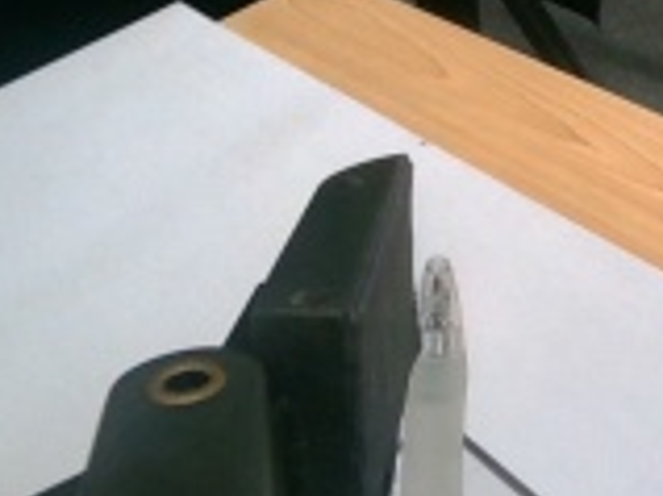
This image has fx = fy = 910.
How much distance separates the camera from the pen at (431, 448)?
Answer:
That's 0.157 m.
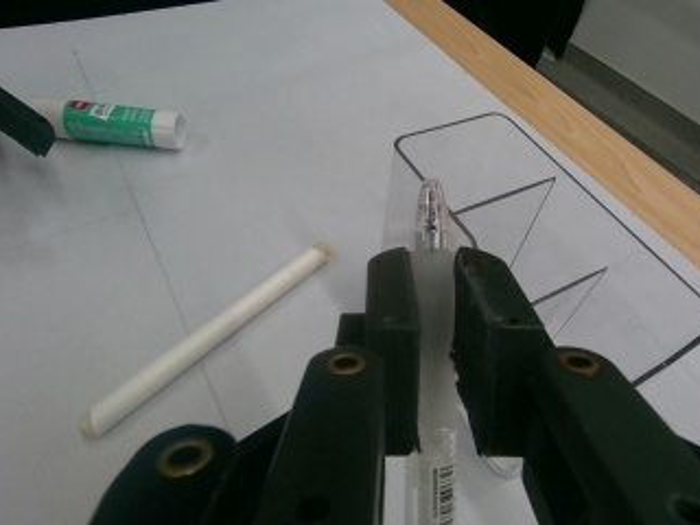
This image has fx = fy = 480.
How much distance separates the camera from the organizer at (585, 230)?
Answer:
That's 0.193 m.
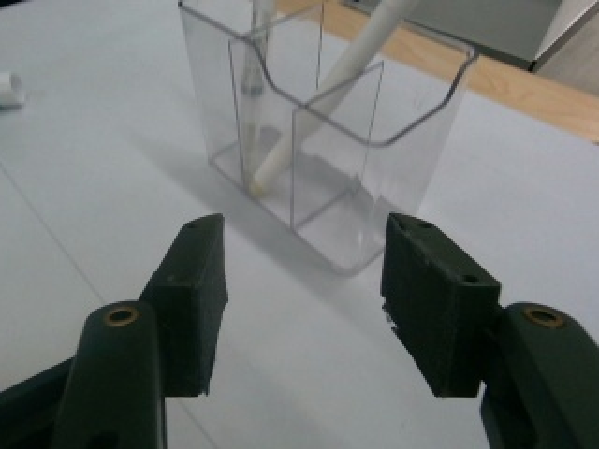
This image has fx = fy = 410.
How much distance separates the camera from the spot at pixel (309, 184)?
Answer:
That's 0.186 m.
